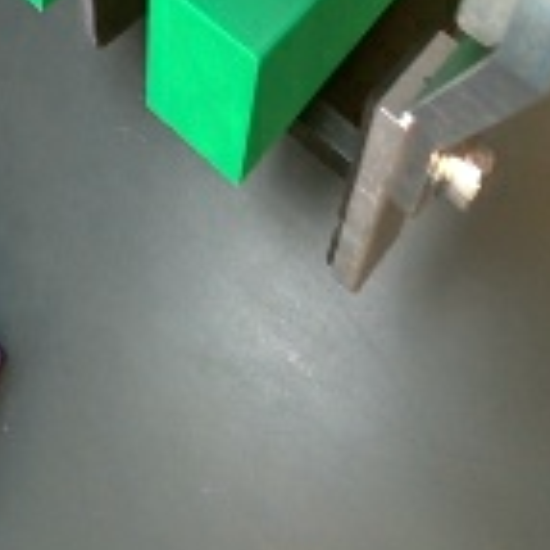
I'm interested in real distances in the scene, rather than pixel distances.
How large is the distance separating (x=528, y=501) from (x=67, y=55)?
0.206 meters

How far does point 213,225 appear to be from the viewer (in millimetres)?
222

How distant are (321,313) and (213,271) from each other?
0.041 metres

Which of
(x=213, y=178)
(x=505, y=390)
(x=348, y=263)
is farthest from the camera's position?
(x=213, y=178)

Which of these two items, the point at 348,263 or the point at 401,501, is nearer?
the point at 348,263

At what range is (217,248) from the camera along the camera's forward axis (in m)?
0.222

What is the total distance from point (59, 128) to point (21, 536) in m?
0.125

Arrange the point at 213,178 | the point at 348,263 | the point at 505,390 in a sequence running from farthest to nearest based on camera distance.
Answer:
1. the point at 213,178
2. the point at 505,390
3. the point at 348,263

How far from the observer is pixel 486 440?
0.659 feet

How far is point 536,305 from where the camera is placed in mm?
199

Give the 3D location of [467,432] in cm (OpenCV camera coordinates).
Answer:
(6.0, 3.7, 20.2)

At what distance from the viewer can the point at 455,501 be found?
20.2 cm

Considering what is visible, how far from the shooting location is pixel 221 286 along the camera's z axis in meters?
0.221

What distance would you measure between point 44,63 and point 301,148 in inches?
4.47

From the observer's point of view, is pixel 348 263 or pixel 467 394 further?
pixel 467 394

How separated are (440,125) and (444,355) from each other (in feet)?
0.342

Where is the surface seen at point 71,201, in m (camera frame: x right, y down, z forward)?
(-0.083, -0.022, 0.235)

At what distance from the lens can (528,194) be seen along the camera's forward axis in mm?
201

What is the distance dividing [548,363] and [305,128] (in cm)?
9.4

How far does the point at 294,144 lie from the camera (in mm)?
217

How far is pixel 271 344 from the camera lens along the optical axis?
0.709ft

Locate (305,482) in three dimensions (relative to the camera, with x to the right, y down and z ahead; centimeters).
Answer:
(1.0, 5.3, 21.2)

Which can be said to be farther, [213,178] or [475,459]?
[213,178]
